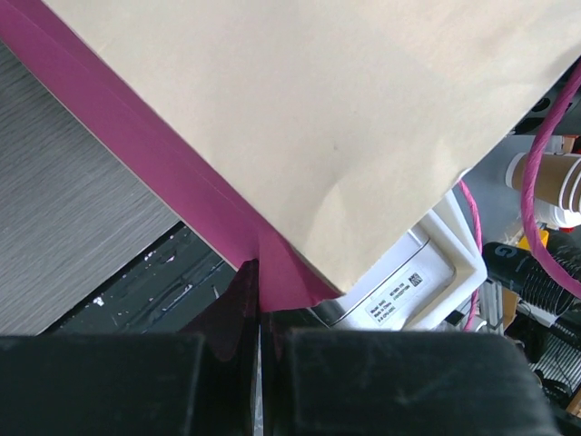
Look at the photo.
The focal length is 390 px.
Camera-to-spot at (375,281) range, in mm? Roughly is fine. Number only.
115

Please give distance of the spot at (375,281) from the spot at (196,374). I need it in mm. Roughly is fine. Number only.
87

Along the camera's viewing axis, how much farther is the spot at (74,235) than the spot at (196,374), in mm? Roughly is fine. Number only.
259

I'm trying to figure out if the spot at (476,181) or the spot at (559,384) is closer to the camera. Which?
spot at (476,181)

